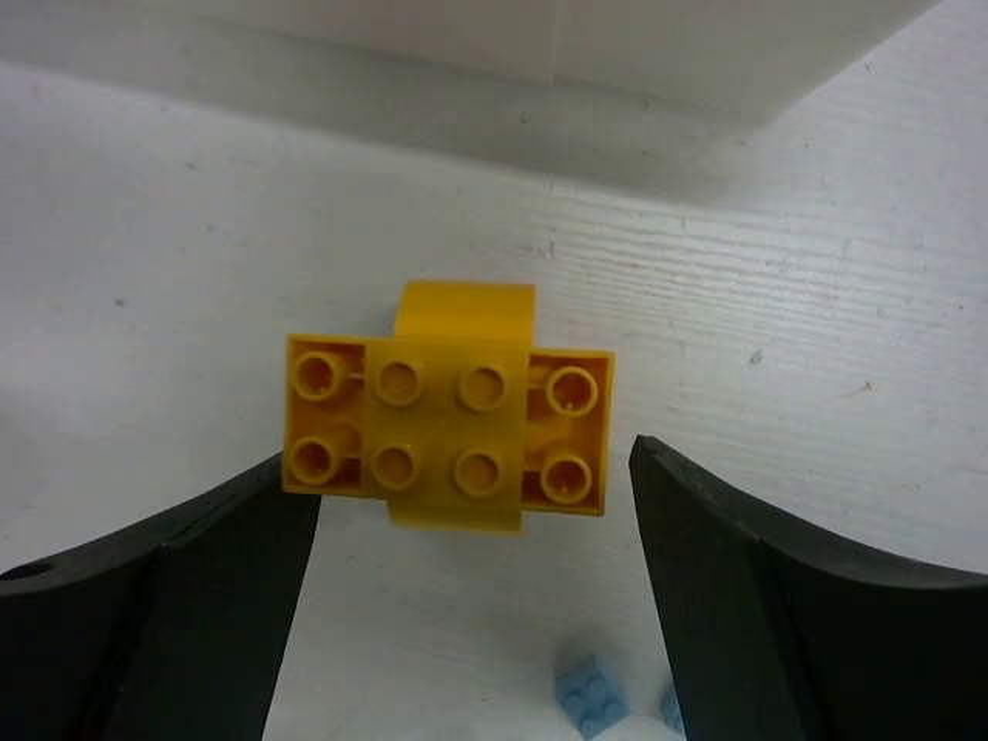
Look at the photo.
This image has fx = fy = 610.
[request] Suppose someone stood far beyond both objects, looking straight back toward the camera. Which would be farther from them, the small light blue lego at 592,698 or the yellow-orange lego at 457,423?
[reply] the yellow-orange lego
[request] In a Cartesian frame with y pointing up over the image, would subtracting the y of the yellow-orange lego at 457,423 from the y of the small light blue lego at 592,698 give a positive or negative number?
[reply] negative
